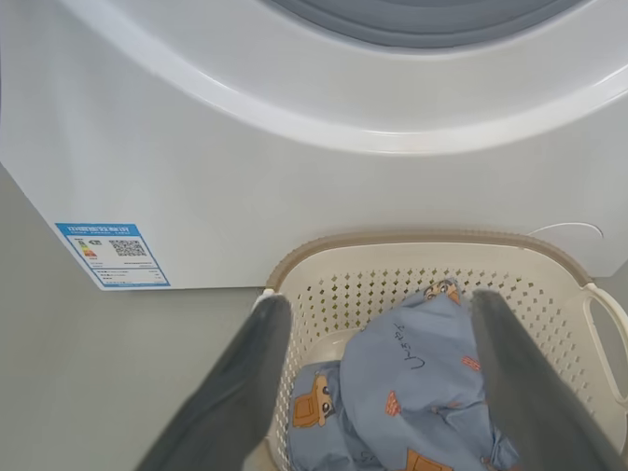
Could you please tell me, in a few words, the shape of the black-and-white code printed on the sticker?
Roughly square
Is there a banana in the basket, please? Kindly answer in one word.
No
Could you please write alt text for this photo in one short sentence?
A gripper reaches over a cream basket holding blue patterned fabric in front of a white appliance.
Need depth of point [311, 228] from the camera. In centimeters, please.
~41.8 centimeters
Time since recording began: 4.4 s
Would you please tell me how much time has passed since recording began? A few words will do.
4.4 seconds
